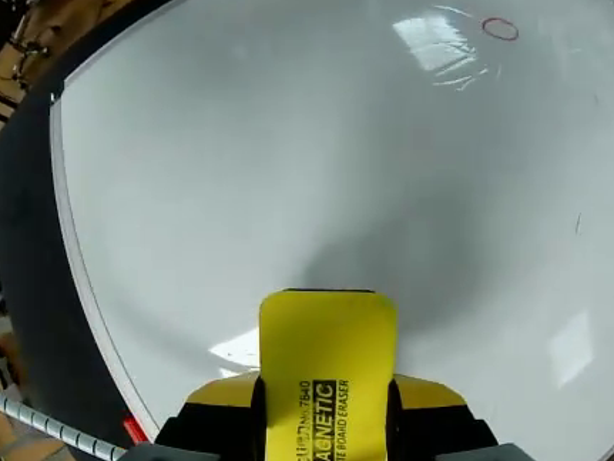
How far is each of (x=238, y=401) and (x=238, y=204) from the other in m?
0.112

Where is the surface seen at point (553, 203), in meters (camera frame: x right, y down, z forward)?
(0.162, -0.021, 0.149)

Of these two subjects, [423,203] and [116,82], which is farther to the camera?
[116,82]

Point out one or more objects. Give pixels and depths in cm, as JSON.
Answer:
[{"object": "eraser", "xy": [325, 391], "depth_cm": 8.8}]

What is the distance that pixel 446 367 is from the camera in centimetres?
14.8

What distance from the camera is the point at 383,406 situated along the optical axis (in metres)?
0.086

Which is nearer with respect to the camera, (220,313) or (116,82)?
(220,313)

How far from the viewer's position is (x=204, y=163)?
172 mm

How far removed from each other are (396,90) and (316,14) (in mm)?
85

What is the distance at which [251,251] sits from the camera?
16.4cm

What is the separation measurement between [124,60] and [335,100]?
187mm

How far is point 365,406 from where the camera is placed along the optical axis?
0.086m

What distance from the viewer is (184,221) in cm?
17.0

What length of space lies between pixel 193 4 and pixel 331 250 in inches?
9.25

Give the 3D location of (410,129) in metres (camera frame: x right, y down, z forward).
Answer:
(0.060, -0.060, 0.162)

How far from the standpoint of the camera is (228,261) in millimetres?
165

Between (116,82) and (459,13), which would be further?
(116,82)

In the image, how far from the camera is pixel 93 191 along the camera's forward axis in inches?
7.07
